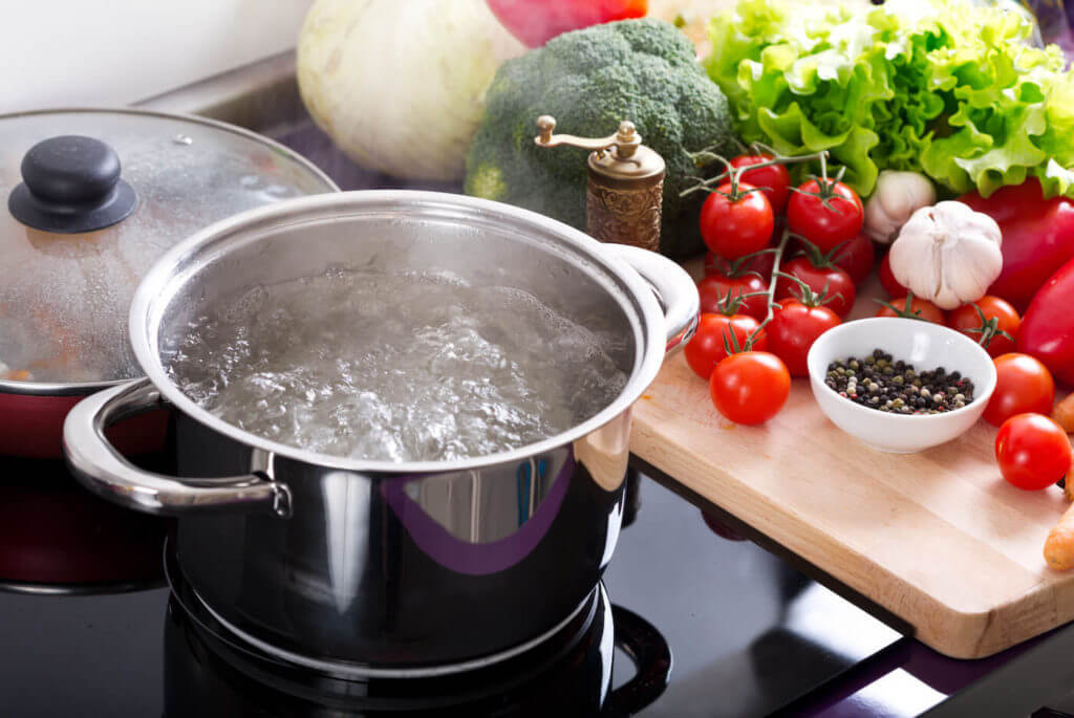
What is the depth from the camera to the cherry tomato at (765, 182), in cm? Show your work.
Opposite edges: (731, 160), (784, 212)
Physical size across the view ≈ 4.2 cm
Apparent size = √((784 - 731)² + (212 - 160)²) = 74 px
Focal length ≈ 2560 px
Distance from the camera = focal length × physical size / apparent size = 2560 × 4.2 / 74 = 145.3 cm
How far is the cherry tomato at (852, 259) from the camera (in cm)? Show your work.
Opposite edges: (868, 236), (839, 268)
Physical size across the view ≈ 2.5 cm
Apparent size = √((868 - 839)² + (268 - 236)²) = 43 px
Distance from the camera = focal length × physical size / apparent size = 2560 × 2.5 / 43 = 148.8 cm
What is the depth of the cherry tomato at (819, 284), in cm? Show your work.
Opposite edges: (778, 276), (855, 299)
Physical size across the view ≈ 4.5 cm
Apparent size = √((855 - 778)² + (299 - 276)²) = 80 px
Distance from the camera = focal length × physical size / apparent size = 2560 × 4.5 / 80 = 144.0 cm
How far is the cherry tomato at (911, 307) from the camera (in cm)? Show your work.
Opposite edges: (876, 312), (945, 321)
Physical size across the view ≈ 3.9 cm
Apparent size = √((945 - 876)² + (321 - 312)²) = 70 px
Distance from the camera = focal length × physical size / apparent size = 2560 × 3.9 / 70 = 142.6 cm
